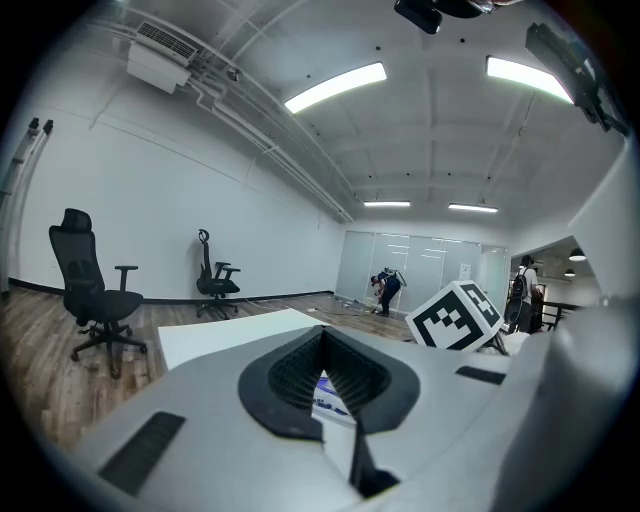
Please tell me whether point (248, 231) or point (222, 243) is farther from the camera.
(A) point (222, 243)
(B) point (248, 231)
(B) point (248, 231)
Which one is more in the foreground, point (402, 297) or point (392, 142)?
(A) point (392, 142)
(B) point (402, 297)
(A) point (392, 142)
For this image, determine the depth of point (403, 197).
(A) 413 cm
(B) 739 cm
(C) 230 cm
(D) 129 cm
(A) 413 cm
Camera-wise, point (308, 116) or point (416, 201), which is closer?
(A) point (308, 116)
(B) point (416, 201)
(A) point (308, 116)
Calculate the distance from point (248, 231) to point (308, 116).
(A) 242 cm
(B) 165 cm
(A) 242 cm
